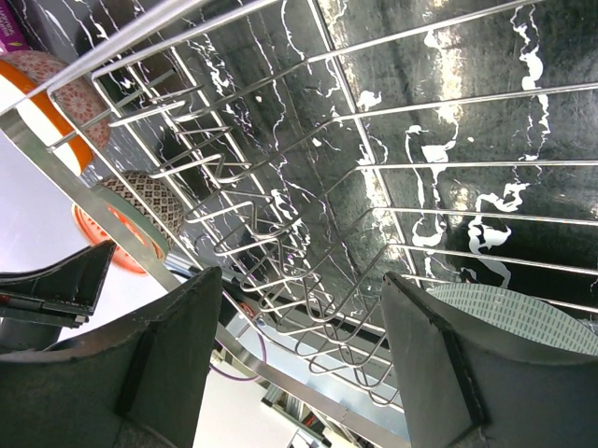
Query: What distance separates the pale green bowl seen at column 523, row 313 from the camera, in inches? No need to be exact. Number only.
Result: 8
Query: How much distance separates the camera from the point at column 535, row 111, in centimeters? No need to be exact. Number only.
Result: 15
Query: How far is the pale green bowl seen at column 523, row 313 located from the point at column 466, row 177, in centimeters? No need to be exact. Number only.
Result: 8
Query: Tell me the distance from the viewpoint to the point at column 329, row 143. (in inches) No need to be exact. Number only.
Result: 9
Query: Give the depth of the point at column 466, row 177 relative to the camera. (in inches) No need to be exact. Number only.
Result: 8
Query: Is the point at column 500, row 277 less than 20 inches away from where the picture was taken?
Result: yes
